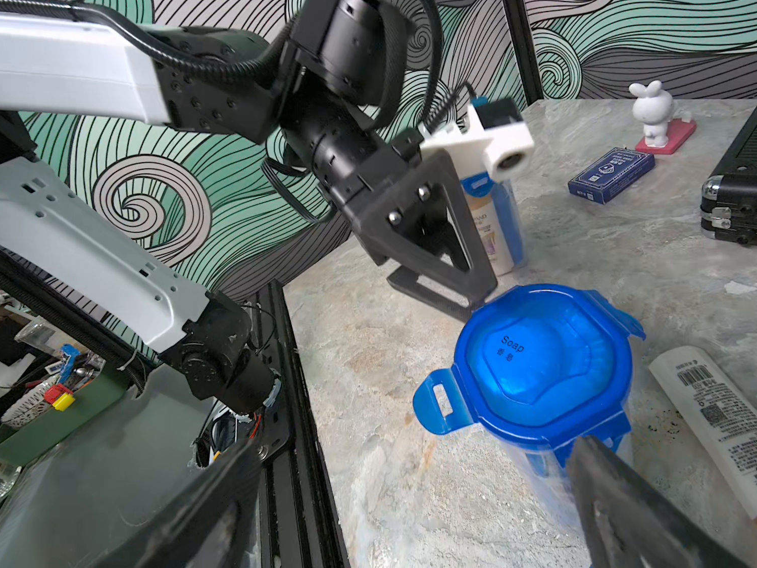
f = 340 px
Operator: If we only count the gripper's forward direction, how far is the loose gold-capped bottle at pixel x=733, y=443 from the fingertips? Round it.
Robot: 8 centimeters
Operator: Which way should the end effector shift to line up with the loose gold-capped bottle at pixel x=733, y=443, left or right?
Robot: Right
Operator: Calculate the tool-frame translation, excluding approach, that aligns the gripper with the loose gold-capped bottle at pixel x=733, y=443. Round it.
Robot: Right: 20 centimeters, down: 10 centimeters
